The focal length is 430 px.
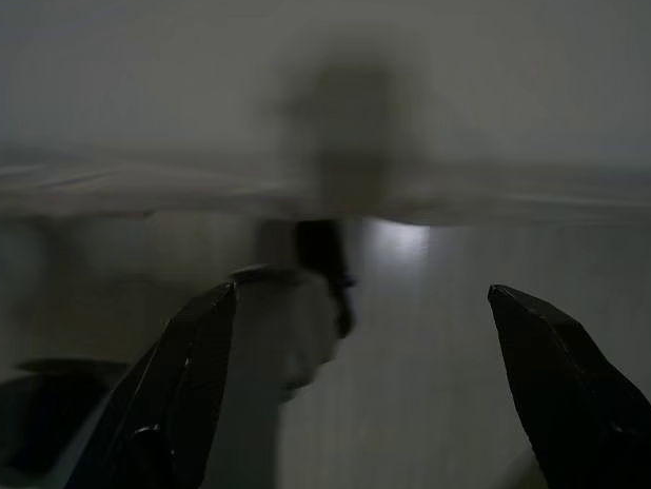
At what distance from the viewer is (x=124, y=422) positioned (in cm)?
6.6

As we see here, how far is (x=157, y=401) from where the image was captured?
70mm

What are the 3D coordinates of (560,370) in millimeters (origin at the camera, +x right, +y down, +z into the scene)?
(44, 24, 79)

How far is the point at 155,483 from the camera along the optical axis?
67mm

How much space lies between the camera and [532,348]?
90 mm

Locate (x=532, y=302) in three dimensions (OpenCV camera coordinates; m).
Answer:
(0.047, 0.013, 0.097)

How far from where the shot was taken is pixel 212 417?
0.090 meters

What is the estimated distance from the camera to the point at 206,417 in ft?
0.280

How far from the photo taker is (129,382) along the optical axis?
0.074 meters

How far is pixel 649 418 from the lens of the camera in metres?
0.066

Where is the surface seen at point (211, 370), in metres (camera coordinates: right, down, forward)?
(-0.024, 0.026, 0.090)

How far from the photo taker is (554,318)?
0.286ft
